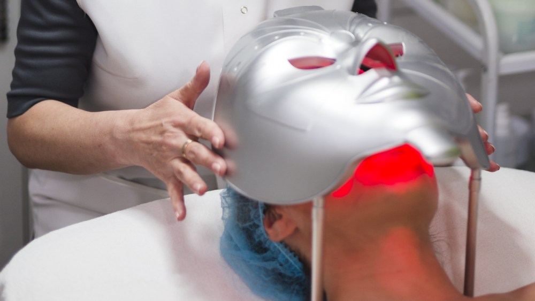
Prompt: I'm curious how long the metal support rod at x=472, y=231 is.
Response: Maybe 14.8 centimetres.

Prompt: Tell me how wide the metal support rod at x=472, y=231 is.
Response: It's about 1.1 centimetres across.

Prompt: Please report the distance between the lens and the silver led facial mask at x=334, y=102.
Response: 104.9 centimetres or so.

